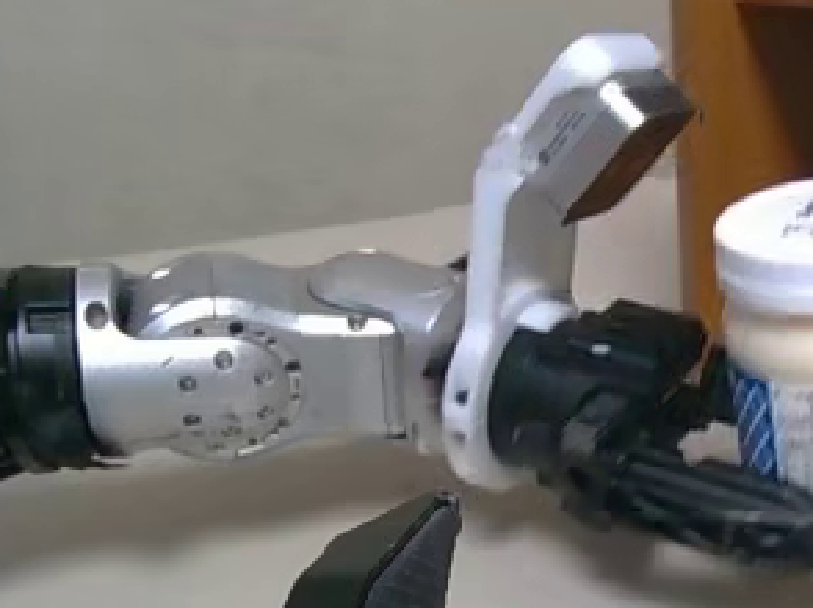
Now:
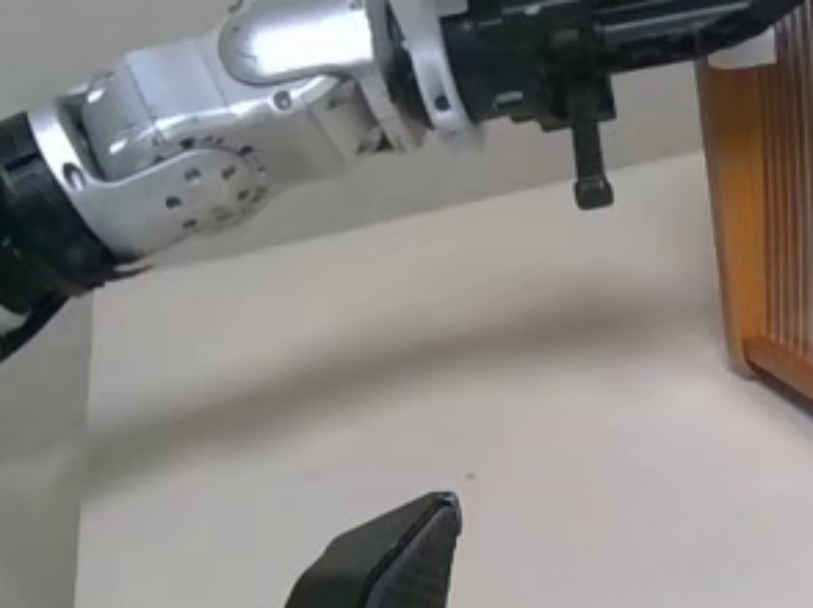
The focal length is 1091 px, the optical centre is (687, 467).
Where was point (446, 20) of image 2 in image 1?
moved
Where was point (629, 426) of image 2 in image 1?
hidden
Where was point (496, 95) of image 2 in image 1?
moved
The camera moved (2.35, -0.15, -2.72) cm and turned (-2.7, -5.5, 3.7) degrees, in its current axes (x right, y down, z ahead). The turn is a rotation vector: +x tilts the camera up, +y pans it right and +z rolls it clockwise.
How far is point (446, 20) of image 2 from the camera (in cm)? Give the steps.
Same point in image 1: it moved, so can't triangulate
Depth ≈ 33.4 cm
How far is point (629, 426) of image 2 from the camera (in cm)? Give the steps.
Same point in image 1: hidden, so can't triangulate
Depth ≈ 43.4 cm
